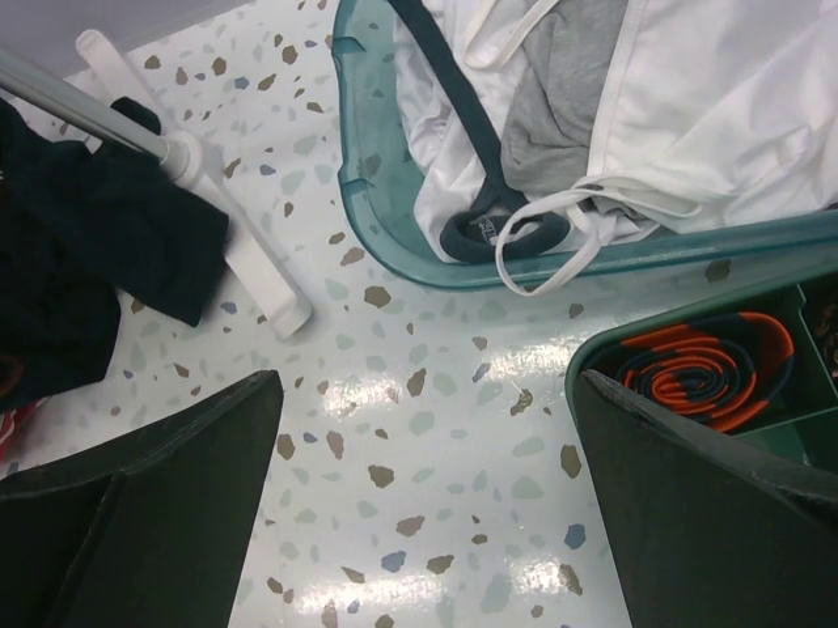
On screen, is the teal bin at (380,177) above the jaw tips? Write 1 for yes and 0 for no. 1
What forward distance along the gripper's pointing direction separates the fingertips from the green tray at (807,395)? 4.9 cm
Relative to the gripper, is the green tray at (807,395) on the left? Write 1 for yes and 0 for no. 0
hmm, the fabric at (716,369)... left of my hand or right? right
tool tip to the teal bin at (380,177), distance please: 20.3 cm
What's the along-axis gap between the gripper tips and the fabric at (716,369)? 7.6 cm
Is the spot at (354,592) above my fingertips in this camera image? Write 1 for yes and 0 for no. 0
